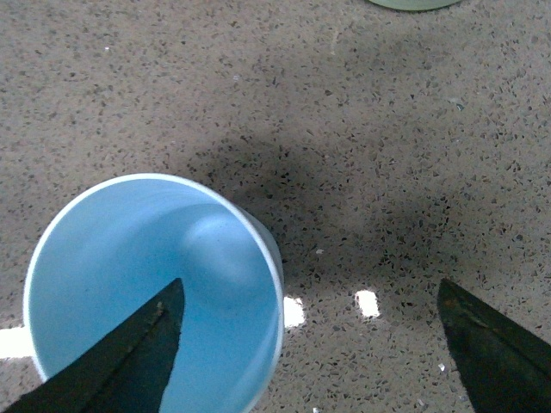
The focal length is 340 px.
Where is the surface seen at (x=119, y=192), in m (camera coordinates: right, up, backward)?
(-0.046, 0.005, -0.100)

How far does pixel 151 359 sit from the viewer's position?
0.081m

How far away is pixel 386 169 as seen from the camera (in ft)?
0.546

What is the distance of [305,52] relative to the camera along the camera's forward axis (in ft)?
0.562

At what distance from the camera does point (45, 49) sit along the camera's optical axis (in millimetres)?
187

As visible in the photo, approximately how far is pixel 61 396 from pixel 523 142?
19.5 centimetres

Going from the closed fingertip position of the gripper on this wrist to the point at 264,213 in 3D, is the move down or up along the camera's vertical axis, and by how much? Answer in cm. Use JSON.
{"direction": "up", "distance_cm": 2.1}

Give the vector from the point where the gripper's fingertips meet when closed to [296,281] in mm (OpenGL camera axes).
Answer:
(2, -13, -70)

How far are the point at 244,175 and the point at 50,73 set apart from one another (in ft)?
0.403

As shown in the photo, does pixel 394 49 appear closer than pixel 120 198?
No

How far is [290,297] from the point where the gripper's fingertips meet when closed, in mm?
73

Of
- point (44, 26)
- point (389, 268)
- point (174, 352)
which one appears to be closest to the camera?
point (174, 352)

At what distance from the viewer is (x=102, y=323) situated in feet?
0.389

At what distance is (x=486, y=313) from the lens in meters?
0.082

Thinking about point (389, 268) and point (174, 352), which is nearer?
point (174, 352)

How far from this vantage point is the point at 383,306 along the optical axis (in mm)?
166

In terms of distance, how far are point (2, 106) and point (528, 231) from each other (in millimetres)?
281

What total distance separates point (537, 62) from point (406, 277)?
11.9 cm

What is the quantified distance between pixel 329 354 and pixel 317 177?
0.286 feet

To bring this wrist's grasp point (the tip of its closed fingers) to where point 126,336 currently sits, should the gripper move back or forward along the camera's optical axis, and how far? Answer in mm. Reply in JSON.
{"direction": "back", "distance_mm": 25}

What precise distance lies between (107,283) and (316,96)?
125 millimetres

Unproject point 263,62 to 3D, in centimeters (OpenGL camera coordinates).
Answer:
(-0.7, 7.5, -17.3)

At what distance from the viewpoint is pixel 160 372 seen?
0.281 ft

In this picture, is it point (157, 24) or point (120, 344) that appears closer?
point (120, 344)

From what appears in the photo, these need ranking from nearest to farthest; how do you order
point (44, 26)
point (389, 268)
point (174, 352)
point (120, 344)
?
point (120, 344) → point (174, 352) → point (389, 268) → point (44, 26)

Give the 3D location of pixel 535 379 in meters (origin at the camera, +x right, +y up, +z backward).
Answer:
(0.051, -0.033, -0.066)

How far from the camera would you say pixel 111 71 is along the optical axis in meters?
0.182
